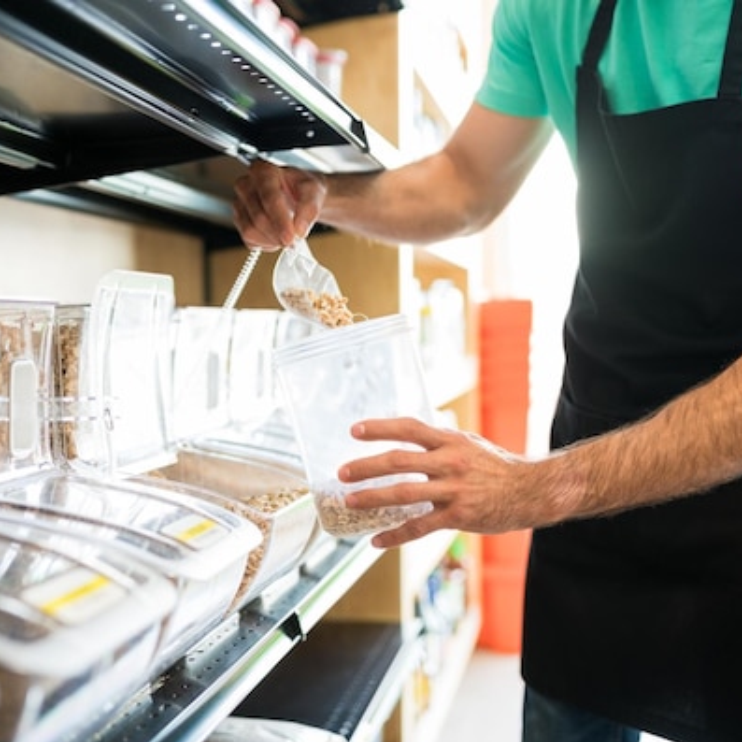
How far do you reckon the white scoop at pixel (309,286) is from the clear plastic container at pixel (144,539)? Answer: 0.49 metres
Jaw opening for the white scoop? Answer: 0.07 metres
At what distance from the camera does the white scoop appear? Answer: 1.46 metres
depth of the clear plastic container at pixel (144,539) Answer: 1.05 metres
